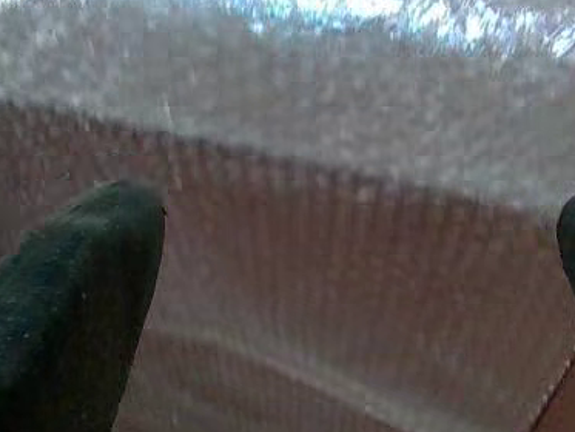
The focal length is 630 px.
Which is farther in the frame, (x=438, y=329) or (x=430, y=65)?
(x=438, y=329)

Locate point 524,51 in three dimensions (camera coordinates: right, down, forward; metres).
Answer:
(0.084, -0.058, 0.209)

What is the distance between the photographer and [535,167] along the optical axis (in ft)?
0.750

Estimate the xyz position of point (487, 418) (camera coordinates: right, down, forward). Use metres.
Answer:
(0.117, 0.117, 0.361)

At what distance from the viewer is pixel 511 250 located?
0.848ft

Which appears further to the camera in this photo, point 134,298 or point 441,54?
point 441,54

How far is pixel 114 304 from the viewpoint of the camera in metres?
0.082

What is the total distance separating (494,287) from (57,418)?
241mm

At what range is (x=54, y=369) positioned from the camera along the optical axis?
0.066 metres

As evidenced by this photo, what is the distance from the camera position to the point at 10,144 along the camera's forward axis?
0.308m

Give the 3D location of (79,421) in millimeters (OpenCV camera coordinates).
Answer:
(-24, 23, 73)

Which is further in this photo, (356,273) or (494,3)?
(356,273)

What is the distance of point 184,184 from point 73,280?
225 millimetres

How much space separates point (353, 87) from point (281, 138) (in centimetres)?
3.8

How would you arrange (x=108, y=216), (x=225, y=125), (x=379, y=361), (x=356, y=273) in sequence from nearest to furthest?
(x=108, y=216) → (x=225, y=125) → (x=356, y=273) → (x=379, y=361)

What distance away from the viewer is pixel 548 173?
229 millimetres

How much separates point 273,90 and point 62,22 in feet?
0.296

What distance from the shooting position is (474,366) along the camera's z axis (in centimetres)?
32.8

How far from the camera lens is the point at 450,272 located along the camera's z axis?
28.1 cm

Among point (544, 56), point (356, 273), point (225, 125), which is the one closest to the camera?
point (544, 56)

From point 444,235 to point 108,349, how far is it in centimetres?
20.5

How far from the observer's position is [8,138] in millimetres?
304

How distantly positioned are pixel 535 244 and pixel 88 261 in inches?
8.59
